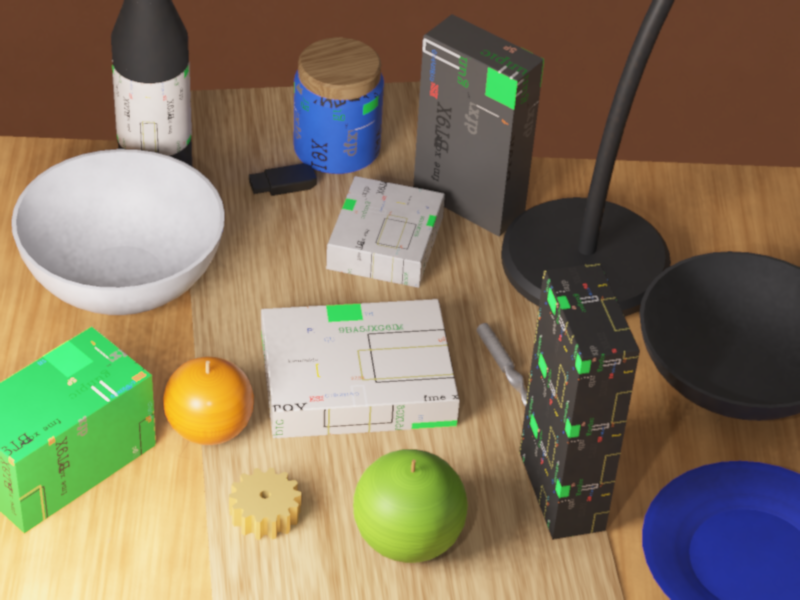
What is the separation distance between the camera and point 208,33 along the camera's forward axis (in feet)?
10.145

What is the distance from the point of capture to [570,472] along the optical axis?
132.8 cm

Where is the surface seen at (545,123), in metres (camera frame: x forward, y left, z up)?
(2.973, -0.219, 0.265)

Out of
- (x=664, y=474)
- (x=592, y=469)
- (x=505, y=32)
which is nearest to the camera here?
(x=592, y=469)

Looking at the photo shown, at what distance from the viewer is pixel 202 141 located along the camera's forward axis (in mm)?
1666

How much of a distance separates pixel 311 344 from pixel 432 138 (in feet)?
0.729

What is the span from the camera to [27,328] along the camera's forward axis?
150.2cm

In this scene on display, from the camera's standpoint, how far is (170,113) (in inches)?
61.45

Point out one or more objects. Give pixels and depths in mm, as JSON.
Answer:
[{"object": "box", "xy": [385, 231], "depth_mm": 1557}, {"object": "plug", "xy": [283, 179], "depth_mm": 1619}]

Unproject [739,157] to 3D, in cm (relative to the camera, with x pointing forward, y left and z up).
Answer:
(293.8, -50.4, 21.2)

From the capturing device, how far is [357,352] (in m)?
1.457

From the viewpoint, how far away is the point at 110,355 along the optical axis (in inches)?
54.40

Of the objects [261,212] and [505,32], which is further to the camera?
[505,32]

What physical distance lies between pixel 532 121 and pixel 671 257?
0.537 ft

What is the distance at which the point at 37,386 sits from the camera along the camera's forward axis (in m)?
1.358

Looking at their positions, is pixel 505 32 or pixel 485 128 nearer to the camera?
pixel 485 128

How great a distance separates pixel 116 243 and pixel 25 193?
88 mm

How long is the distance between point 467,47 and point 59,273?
35.9 cm
